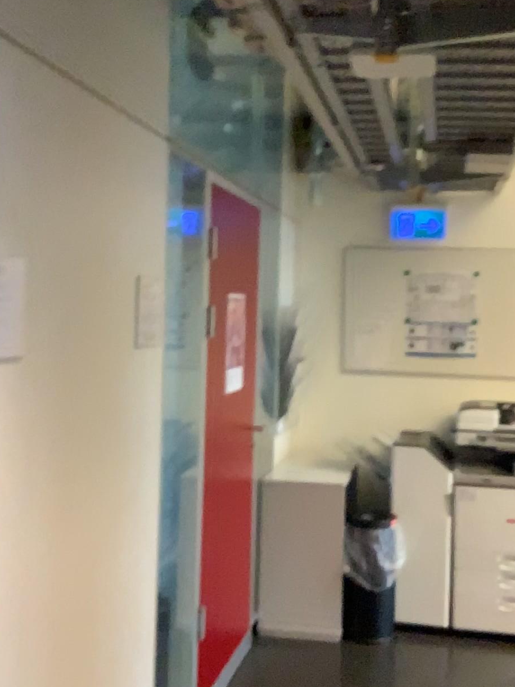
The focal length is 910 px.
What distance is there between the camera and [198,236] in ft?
11.0

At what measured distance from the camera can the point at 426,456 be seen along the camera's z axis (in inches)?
189

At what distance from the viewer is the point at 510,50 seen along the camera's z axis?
2.29 metres

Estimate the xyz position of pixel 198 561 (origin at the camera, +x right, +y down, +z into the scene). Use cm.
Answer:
(-22, 81, 347)

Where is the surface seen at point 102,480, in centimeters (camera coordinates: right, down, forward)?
(-42, 37, 251)

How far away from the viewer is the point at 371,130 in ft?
10.8

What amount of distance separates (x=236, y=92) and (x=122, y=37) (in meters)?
2.31

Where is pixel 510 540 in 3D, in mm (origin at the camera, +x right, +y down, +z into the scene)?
(1265, 982, 4514)

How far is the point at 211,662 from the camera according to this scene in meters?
3.69

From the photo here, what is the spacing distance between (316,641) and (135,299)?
249 cm

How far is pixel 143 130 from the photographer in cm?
276

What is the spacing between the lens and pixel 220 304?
11.5ft

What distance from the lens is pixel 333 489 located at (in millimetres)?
4520

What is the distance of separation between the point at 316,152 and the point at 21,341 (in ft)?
8.83

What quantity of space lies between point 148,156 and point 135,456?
0.91 metres

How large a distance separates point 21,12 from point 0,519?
3.48ft

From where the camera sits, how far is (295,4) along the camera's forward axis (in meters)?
2.07

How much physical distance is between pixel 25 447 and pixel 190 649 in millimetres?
1716
